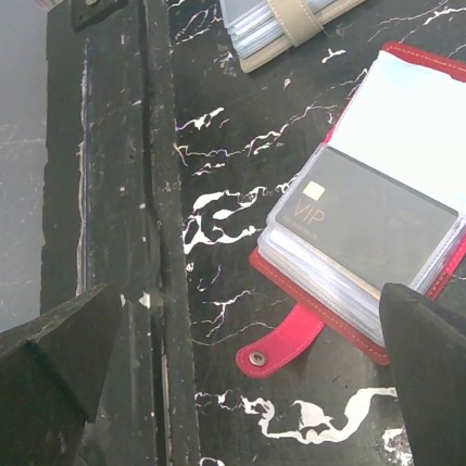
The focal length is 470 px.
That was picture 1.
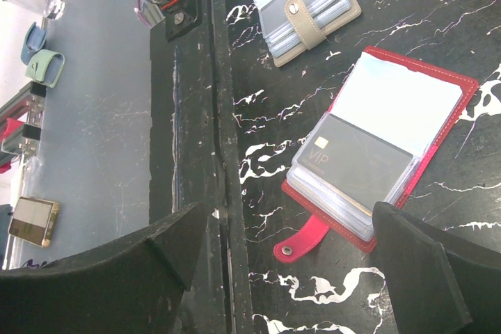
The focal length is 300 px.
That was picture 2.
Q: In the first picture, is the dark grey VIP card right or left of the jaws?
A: Right.
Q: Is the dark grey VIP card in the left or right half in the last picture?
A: Right.
